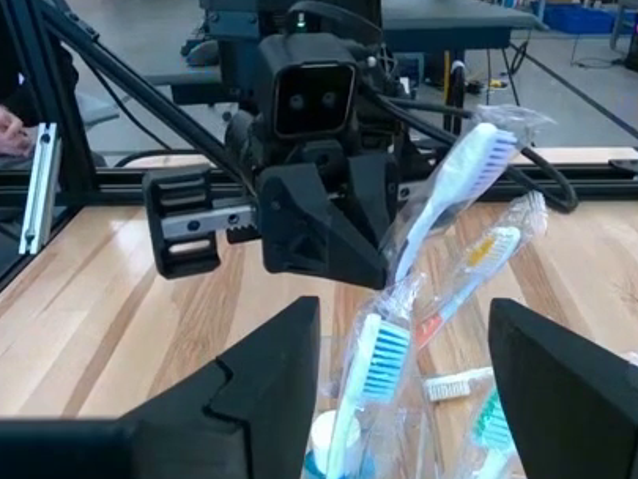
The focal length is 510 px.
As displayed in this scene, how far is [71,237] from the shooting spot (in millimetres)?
581

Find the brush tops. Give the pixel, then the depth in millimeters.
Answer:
(473,166), 169 millimeters

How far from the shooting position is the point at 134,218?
0.612m

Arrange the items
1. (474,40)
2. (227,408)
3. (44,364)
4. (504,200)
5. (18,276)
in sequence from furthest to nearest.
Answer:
(474,40)
(504,200)
(18,276)
(44,364)
(227,408)

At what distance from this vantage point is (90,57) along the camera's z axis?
0.550 meters

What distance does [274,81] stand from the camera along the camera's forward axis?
0.255 metres

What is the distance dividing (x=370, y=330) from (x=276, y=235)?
0.101m

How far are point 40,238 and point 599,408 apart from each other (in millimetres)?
600

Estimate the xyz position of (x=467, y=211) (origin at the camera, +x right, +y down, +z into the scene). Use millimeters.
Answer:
(175, -32, 591)

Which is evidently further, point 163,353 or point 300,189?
point 163,353

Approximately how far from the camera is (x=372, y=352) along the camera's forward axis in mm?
175

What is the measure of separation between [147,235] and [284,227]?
0.360 meters

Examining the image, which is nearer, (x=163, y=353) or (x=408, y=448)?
(x=408, y=448)

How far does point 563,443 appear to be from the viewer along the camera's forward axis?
7.2cm

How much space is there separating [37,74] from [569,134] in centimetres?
314.4

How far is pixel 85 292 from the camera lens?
0.492 metres

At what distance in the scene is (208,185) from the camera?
26.6 centimetres

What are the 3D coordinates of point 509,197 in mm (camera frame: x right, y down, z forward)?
(234, -51, 611)
